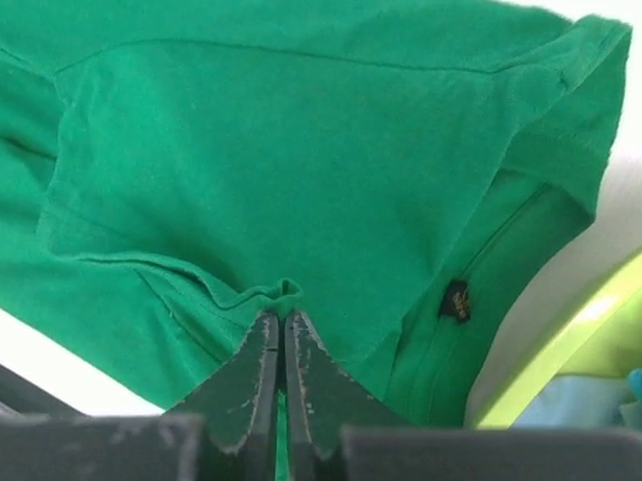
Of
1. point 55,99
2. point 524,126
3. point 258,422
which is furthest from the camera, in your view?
point 55,99

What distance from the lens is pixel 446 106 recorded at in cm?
23.2

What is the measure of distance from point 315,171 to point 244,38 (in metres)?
0.067

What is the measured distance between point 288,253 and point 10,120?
0.549 ft

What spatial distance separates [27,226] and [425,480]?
297 millimetres

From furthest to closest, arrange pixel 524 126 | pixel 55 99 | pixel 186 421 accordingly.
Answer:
pixel 55 99 > pixel 524 126 > pixel 186 421

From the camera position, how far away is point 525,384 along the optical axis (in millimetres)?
179

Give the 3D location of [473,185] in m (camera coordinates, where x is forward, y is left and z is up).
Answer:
(0.229, -0.062, 0.022)

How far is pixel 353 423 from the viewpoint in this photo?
7.6cm

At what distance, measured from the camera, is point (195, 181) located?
9.72 inches

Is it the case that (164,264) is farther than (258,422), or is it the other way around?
(164,264)

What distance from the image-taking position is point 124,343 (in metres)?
0.281

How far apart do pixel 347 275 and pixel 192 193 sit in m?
0.079

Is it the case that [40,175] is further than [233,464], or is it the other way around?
[40,175]

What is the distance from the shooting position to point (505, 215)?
0.243 meters

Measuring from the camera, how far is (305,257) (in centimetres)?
24.4

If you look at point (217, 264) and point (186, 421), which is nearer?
point (186, 421)

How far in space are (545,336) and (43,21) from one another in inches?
10.37

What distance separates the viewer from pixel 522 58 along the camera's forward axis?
0.227m

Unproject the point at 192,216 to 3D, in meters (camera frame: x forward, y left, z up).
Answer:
(0.249, 0.059, 0.011)

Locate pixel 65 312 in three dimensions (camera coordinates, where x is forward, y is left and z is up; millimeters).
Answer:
(284, 136, -38)

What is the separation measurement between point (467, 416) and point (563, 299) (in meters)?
0.068

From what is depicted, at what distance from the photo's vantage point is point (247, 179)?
0.246 m
